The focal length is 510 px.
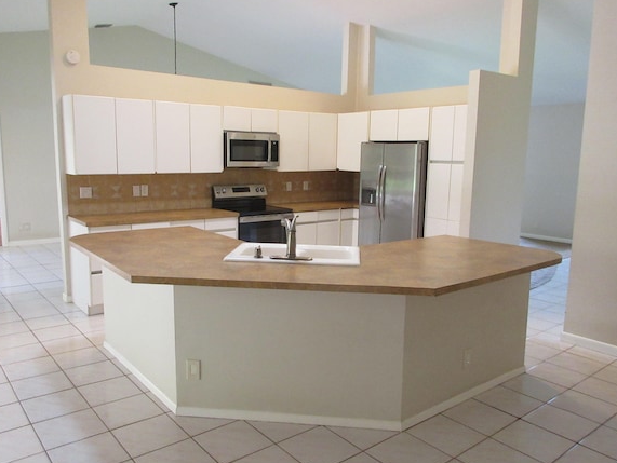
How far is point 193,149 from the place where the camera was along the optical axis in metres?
5.07

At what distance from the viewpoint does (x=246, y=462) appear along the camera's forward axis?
2428mm

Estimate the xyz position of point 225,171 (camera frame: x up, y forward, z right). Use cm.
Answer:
(68, 573, -94)

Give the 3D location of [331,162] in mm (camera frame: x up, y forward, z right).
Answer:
(842, 6200, 274)

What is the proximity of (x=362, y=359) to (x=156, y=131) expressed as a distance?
3.16m

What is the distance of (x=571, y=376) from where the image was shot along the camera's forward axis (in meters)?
3.57

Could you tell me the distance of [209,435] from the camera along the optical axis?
2.64 metres

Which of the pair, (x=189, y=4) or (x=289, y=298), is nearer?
(x=289, y=298)

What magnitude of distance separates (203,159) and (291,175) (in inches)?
57.7

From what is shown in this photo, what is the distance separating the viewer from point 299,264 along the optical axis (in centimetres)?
272

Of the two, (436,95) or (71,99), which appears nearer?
(71,99)

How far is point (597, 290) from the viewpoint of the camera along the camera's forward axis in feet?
13.1

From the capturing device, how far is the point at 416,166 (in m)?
5.14

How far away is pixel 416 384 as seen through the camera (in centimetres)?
281

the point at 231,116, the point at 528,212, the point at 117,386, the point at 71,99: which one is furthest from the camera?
the point at 528,212

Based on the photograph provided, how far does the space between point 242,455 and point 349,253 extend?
126cm

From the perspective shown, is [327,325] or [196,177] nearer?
[327,325]

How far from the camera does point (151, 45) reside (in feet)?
27.8

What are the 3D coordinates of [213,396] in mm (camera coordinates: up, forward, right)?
(-918, 2827, -529)

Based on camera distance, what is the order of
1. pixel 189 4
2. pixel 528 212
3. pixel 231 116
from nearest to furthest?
1. pixel 231 116
2. pixel 189 4
3. pixel 528 212

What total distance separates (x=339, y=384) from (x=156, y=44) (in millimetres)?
7515

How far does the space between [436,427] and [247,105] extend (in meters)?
4.13

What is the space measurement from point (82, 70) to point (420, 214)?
139 inches
